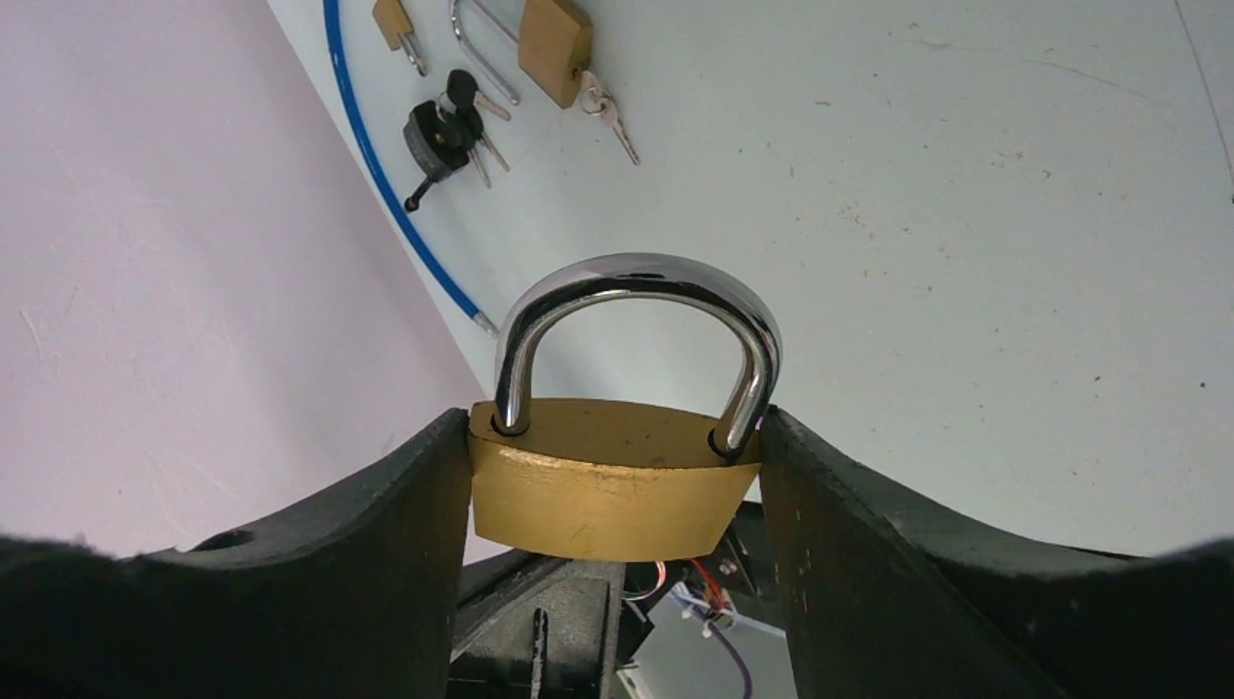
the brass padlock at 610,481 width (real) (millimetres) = 55
